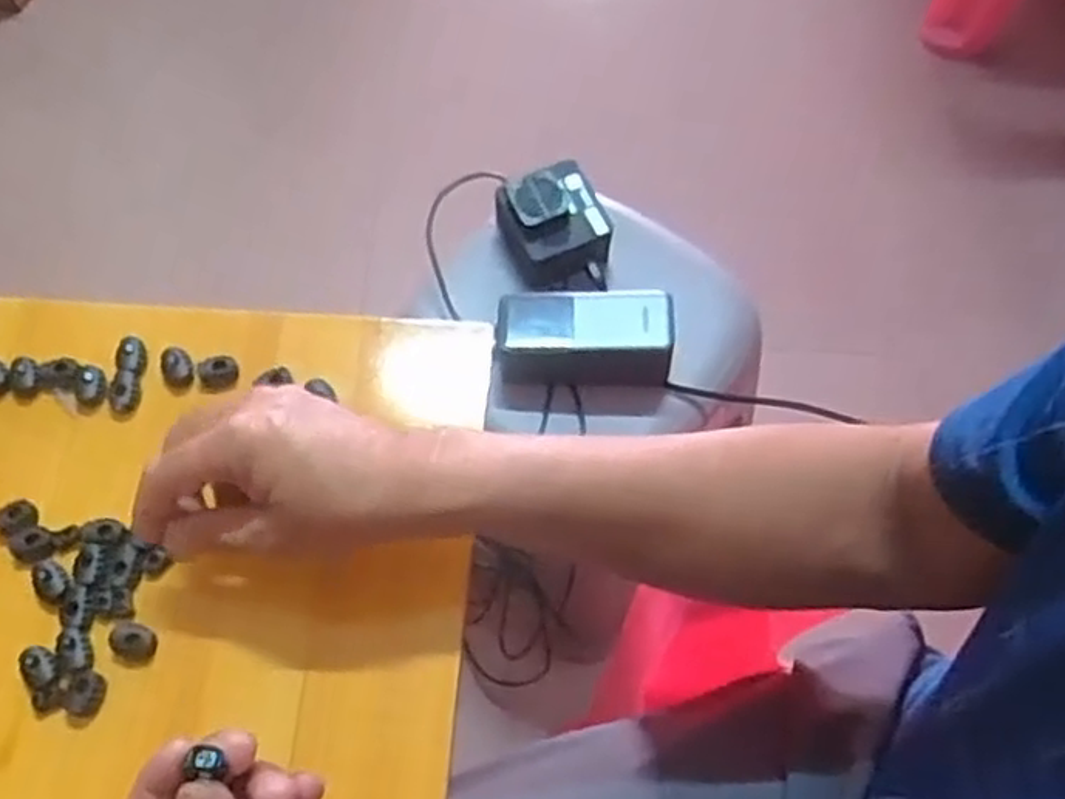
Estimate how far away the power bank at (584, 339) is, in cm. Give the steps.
Edges: (494, 339), (675, 339)
Actual size ≈ 13.7 cm
Size in the image = 675 - 494 = 181 px
Focal length ≈ 980 px
Distance from the camera = focal length * actual size / size in the image = 980 * 13.7 / 181 = 74.2 cm
